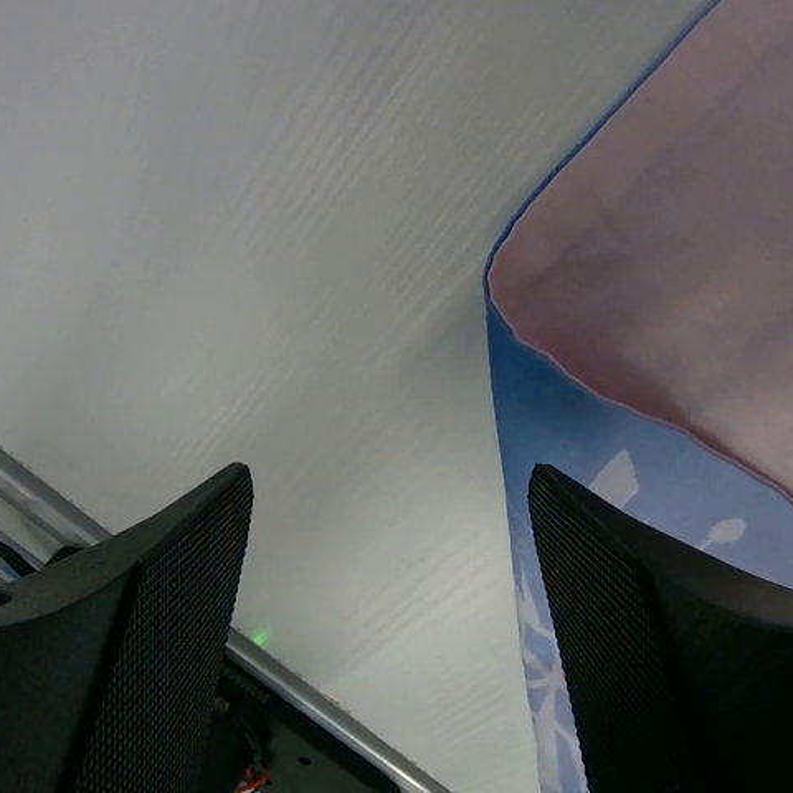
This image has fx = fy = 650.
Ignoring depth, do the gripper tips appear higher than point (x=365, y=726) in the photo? yes
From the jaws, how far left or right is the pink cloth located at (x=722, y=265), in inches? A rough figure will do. right: 3
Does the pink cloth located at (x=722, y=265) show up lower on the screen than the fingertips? no
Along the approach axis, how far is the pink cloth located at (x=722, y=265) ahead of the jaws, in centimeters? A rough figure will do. 3
